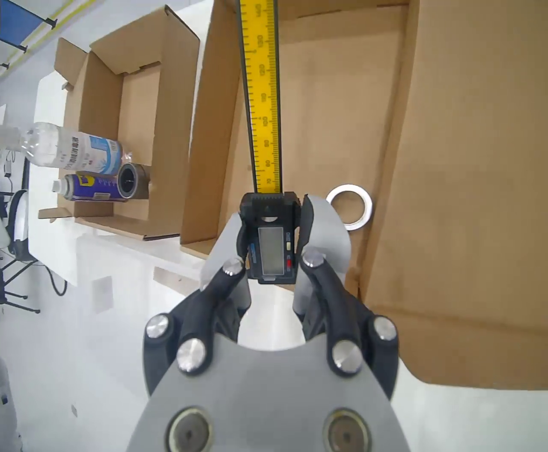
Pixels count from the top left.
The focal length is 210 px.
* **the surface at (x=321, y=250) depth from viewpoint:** 95 mm
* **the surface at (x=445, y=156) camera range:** 144 mm
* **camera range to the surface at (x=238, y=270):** 86 mm
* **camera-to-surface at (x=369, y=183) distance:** 218 mm
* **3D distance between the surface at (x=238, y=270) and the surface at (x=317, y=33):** 293 mm
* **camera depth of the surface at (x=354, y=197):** 225 mm
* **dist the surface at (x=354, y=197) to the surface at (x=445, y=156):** 92 mm
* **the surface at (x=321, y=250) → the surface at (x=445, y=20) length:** 202 mm
